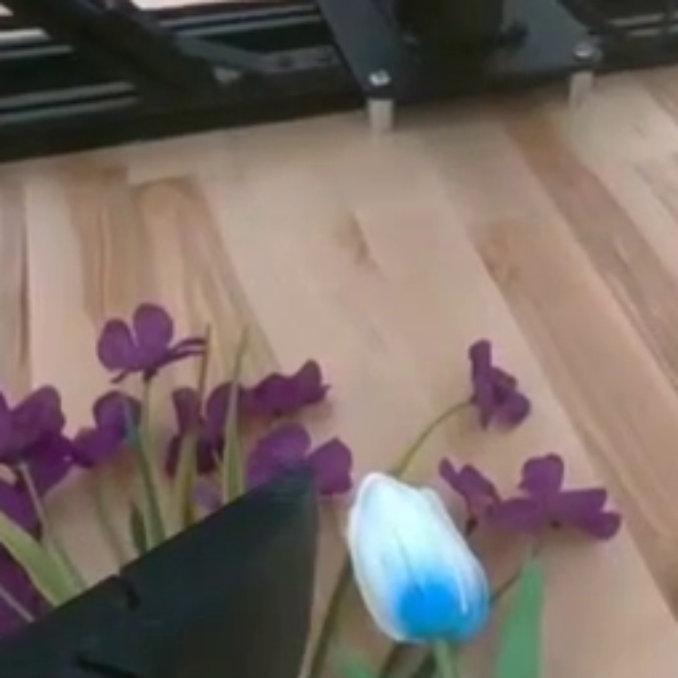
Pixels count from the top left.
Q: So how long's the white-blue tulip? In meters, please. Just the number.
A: 0.053
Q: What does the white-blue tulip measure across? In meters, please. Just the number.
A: 0.032
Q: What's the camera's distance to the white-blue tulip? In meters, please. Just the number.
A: 0.226
